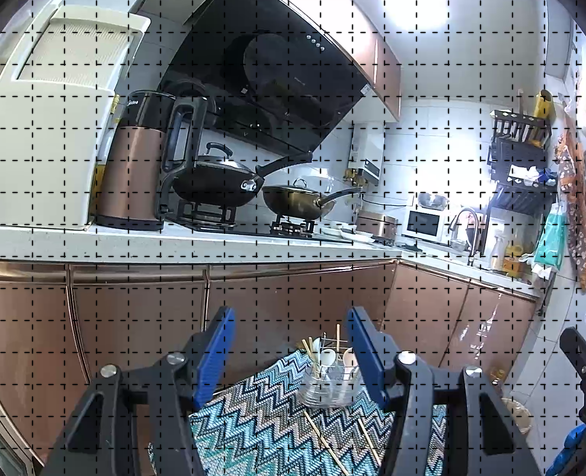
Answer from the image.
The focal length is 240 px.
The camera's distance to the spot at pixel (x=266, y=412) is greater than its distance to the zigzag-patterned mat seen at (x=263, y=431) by 57 mm.
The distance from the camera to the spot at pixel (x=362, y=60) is 951 mm.
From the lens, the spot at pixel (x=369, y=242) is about 1200 mm away.
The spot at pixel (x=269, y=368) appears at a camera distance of 581 mm.
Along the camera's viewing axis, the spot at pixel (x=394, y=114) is 1315 mm out.
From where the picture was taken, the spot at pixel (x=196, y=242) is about 396 mm away.
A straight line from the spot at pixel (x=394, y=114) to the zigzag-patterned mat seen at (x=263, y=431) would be 1678 mm long.
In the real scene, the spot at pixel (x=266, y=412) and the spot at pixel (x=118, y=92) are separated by 1095 mm, point to point.
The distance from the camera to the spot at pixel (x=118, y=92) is 590 mm.
